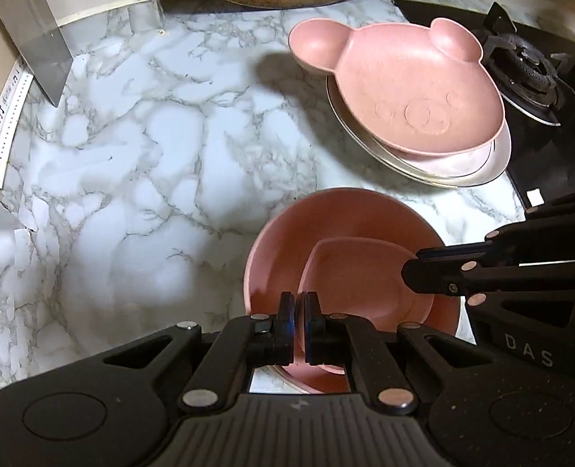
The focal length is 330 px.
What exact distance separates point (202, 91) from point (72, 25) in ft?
0.711

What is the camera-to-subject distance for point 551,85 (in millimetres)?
335

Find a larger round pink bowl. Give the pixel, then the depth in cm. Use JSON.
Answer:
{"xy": [293, 231], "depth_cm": 17.1}

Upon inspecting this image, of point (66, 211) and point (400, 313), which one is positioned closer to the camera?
point (400, 313)

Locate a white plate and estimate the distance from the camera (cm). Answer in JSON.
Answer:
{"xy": [472, 171], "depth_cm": 28.0}

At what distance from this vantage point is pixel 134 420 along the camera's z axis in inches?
2.01

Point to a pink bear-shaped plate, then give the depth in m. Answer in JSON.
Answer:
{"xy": [412, 88], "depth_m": 0.310}

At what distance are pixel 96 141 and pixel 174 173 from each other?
10.0cm

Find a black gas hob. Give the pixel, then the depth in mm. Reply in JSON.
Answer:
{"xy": [538, 71], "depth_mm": 346}

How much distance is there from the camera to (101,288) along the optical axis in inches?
9.34

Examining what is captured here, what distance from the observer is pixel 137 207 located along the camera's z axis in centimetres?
26.5

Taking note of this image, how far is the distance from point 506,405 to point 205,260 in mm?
231

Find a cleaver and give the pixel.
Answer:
(29,34)

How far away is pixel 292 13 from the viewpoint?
0.387 meters

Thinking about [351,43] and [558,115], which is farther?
[558,115]

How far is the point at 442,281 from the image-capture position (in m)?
0.148

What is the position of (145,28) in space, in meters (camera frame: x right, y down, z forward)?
(-0.187, -0.261, 0.342)

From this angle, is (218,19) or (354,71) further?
(218,19)

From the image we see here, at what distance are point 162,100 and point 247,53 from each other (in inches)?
4.55

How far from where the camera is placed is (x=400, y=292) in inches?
7.12

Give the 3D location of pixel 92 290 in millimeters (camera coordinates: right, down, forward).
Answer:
(-159, 48, 236)

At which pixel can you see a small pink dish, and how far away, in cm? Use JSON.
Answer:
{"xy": [359, 280], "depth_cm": 18.2}

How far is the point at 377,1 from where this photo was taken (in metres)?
0.426
